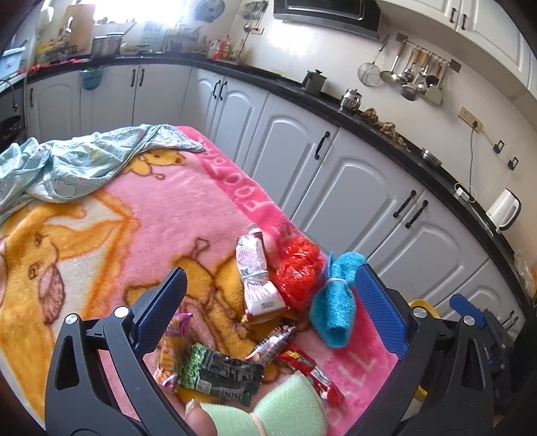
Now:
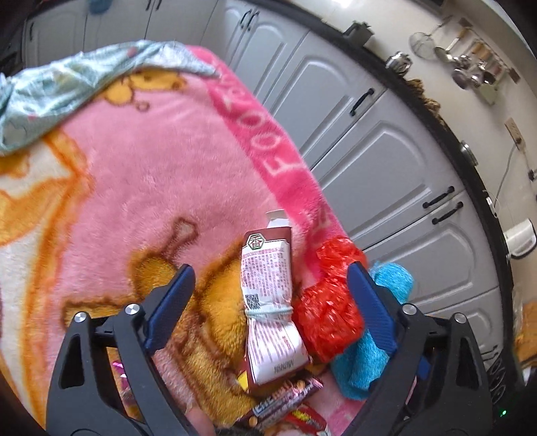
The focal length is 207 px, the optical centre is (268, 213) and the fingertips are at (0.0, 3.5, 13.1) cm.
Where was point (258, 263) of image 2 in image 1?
[245, 251]
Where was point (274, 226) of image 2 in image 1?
[251, 233]
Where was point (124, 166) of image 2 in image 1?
[158, 213]
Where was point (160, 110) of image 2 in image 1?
[172, 178]
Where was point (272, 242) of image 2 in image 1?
[251, 240]
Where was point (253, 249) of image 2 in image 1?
[241, 245]
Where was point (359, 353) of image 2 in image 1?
[327, 304]
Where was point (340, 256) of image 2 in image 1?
[298, 246]
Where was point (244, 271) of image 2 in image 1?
[238, 258]
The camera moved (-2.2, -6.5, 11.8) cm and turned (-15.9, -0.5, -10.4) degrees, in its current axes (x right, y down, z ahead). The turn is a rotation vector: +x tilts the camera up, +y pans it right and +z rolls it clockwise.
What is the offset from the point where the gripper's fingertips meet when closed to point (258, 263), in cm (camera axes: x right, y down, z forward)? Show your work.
In image 1: (245, 251)
Lens distortion: small
With the camera's turn undone = (245, 251) rotated by (15.9, 0.5, 10.4) degrees = (246, 189)
Parallax in y = 189 − 263 = -74 px
Pixels from centre = 189 − 213 = -24 px
Depth = (focal length × move down − pixels from centre × move ahead) / parallax = (207 × (-6.5) − (-24) × 11.8) / (-74) = (-1345.5 − (-283.2)) / (-74) = -1062.3 / (-74) = 14.4 cm
Right of the camera = (x − centre x) × depth / focal length = (258 − 268) × 14.4 / 207 = -0.7 cm
Down from the camera = (y − centre y) × depth / focal length = (263 − 213) × 14.4 / 207 = 3.5 cm
Offset = (right, down, depth) − fingertips = (-0.7, 3.5, 14.4) − (0.0, 3.5, 13.1) = (-0.7, 0.0, 1.3) cm
Between the fingers? maybe
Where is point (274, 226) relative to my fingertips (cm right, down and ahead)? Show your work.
In image 1: (251, 233)
Lens distortion: small
With the camera's turn undone = (251, 233) rotated by (15.9, 0.5, 10.4) degrees = (254, 172)
Parallax in y = 172 − 226 = -54 px
Pixels from centre = 172 − 213 = -41 px
Depth = (focal length × move down − pixels from centre × move ahead) / parallax = (207 × (-6.5) − (-41) × 11.8) / (-54) = (-1345.5 − (-483.8)) / (-54) = -861.7 / (-54) = 16.0 cm
Right of the camera = (x − centre x) × depth / focal length = (274 − 268) × 16.0 / 207 = 0.5 cm
Down from the camera = (y − centre y) × depth / focal length = (226 − 213) × 16.0 / 207 = 1.0 cm
Offset = (right, down, depth) − fingertips = (0.5, 1.0, 16.0) − (0.0, 3.5, 13.1) = (0.5, -2.5, 2.9) cm
Between the fingers? no
